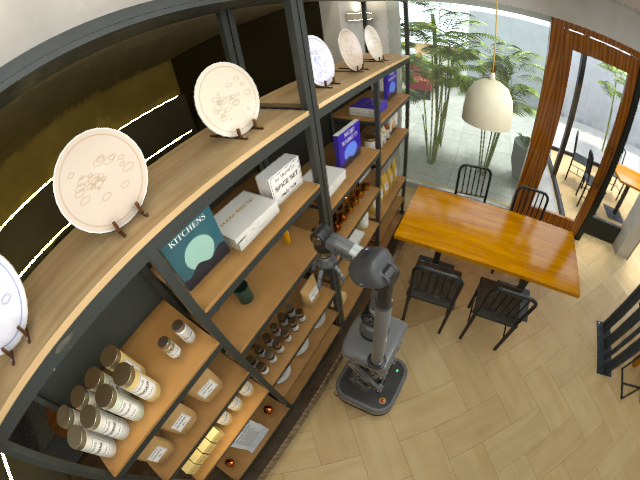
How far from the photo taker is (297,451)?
67.40 inches

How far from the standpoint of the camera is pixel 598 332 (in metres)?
1.799

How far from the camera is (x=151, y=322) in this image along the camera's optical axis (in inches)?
39.27

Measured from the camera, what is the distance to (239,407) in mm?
1299

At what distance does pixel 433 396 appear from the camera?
1879mm

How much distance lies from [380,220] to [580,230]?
9.520 feet

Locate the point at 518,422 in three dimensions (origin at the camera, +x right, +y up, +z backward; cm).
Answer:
(159.1, -146.3, -153.5)

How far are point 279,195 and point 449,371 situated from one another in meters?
1.972

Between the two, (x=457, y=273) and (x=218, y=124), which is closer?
(x=218, y=124)

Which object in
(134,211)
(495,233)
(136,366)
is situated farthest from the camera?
(495,233)

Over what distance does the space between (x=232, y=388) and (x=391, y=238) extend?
86.10 inches

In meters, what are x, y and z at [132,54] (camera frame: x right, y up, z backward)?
(-1.421, 1.406, -1.483)

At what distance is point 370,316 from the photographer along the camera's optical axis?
1.129m

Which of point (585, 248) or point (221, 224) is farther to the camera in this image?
point (585, 248)

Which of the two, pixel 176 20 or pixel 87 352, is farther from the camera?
pixel 87 352

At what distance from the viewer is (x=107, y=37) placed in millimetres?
418

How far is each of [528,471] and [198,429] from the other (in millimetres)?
2351

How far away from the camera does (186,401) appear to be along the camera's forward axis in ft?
3.456

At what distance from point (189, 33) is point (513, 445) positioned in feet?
14.047

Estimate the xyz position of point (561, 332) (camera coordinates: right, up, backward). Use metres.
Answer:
(2.368, -0.907, -1.954)

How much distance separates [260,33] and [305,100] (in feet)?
7.857

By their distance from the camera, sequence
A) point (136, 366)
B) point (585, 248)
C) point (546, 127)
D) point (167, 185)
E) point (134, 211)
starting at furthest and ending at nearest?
point (585, 248) > point (546, 127) > point (136, 366) > point (167, 185) > point (134, 211)

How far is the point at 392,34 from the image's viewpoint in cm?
245.0
